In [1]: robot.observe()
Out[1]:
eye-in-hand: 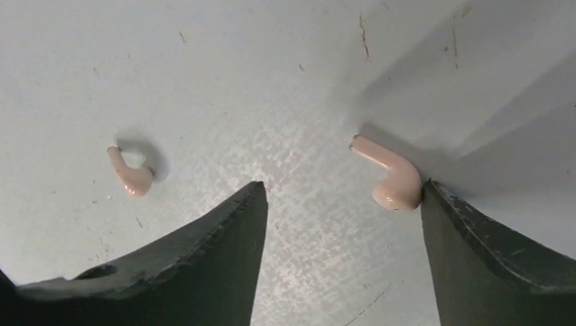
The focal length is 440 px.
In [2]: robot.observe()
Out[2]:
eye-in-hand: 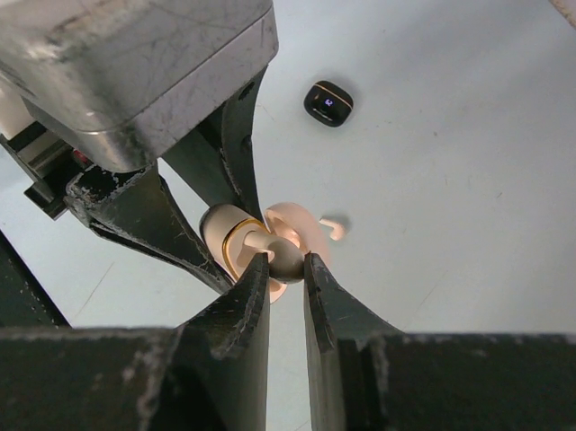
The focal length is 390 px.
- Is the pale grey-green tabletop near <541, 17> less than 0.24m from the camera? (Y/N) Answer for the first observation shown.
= Y.
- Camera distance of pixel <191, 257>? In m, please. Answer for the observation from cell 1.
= 0.087
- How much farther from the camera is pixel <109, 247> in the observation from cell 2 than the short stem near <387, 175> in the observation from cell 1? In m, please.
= 0.264
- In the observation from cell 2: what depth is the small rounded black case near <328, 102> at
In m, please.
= 0.437
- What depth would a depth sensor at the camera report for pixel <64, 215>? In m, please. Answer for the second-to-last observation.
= 0.313
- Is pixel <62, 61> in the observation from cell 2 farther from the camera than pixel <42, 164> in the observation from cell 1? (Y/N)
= N.
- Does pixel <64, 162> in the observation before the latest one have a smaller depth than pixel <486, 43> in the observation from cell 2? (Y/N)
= Y.
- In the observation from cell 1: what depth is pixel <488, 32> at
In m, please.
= 0.113
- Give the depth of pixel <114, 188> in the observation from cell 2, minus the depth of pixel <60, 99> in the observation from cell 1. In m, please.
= -0.146
